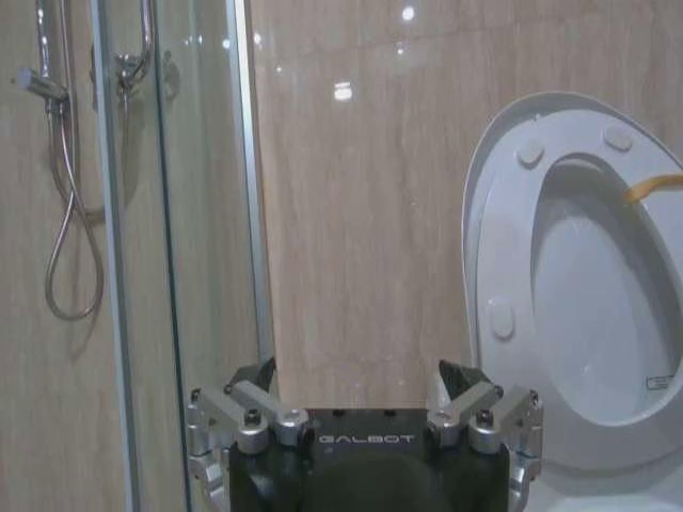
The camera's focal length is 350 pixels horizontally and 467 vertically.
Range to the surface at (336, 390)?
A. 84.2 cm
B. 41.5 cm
A. 84.2 cm

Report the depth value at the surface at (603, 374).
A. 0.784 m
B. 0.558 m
B. 0.558 m

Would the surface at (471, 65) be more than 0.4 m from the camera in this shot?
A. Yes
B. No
A. Yes

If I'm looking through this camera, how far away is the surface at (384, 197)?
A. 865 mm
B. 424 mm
A. 865 mm

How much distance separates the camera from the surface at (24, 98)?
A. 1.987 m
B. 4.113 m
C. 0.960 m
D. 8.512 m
C. 0.960 m

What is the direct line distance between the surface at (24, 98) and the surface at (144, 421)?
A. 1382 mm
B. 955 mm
B. 955 mm

